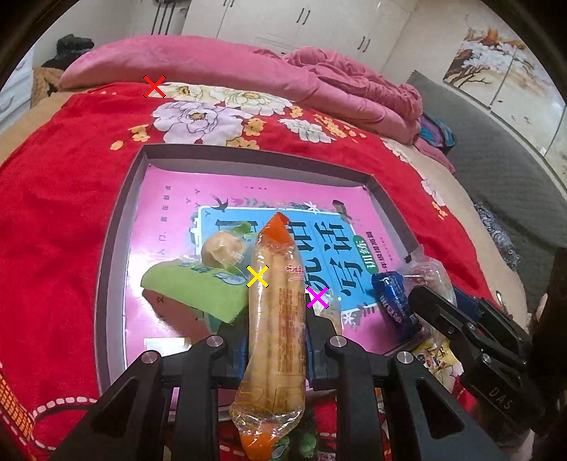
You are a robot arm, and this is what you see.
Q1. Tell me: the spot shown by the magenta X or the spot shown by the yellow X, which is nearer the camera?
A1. The spot shown by the yellow X

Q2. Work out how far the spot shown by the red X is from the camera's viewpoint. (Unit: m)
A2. 0.318 m

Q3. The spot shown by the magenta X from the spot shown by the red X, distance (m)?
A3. 0.502 m

